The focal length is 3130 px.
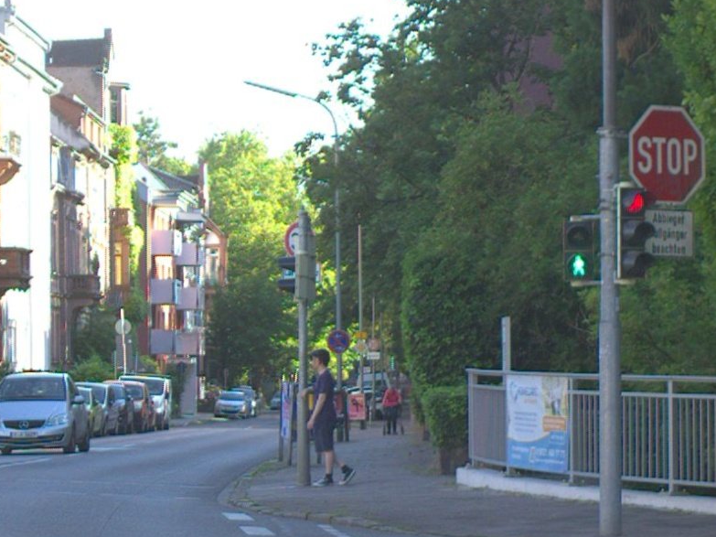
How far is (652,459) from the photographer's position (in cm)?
3447

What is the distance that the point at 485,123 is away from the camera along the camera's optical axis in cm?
5476

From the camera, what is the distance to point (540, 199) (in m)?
44.7

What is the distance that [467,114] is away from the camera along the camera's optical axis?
179ft

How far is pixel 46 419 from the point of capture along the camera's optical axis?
59.0 meters

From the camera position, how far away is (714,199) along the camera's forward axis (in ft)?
92.8

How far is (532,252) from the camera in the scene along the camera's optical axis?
4414 cm

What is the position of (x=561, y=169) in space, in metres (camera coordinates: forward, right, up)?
(44.13, 2.84, 1.36)

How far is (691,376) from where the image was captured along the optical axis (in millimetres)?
30927

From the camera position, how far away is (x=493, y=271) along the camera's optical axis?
4404 cm
